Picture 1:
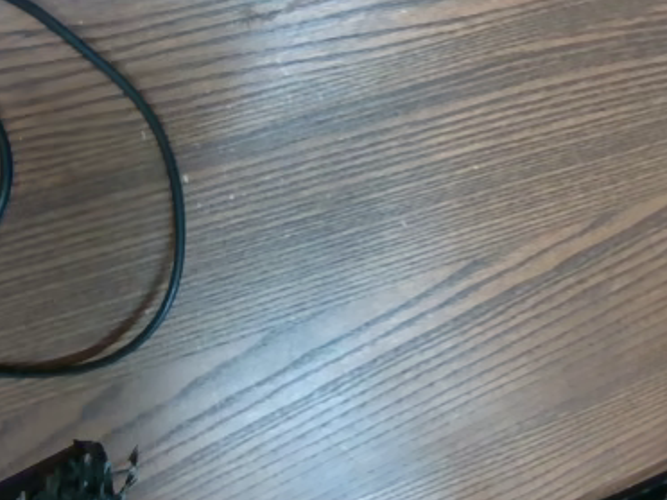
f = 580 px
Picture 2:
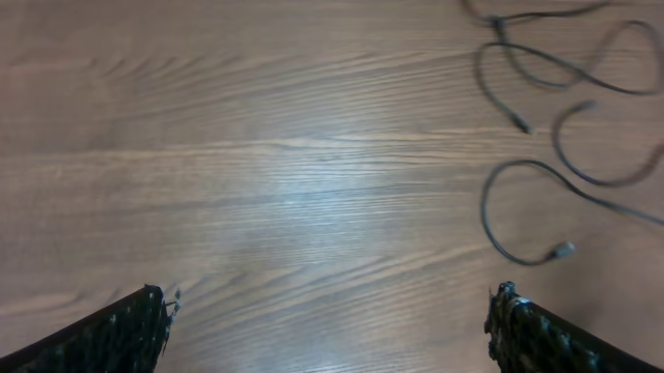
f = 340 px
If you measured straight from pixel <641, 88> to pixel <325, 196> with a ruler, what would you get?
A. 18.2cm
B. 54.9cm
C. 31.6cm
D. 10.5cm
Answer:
B
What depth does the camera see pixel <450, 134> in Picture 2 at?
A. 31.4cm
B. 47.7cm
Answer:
B
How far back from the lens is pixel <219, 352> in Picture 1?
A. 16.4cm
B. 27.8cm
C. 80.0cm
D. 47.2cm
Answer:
B
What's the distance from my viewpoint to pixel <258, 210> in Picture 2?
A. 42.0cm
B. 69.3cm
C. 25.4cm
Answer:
A
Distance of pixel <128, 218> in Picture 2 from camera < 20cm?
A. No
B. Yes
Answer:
A
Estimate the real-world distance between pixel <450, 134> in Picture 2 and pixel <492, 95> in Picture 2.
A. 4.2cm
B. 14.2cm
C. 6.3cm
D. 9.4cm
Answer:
D
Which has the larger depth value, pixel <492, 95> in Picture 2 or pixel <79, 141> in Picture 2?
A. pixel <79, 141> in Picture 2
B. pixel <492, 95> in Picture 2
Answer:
B
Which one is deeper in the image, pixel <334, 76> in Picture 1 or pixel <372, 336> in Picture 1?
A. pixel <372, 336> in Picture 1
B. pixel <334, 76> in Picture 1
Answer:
A
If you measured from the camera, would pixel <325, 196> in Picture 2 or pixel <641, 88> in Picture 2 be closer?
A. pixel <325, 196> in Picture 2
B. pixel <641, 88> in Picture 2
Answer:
A
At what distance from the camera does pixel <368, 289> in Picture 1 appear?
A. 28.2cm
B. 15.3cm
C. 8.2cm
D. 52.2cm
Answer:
A
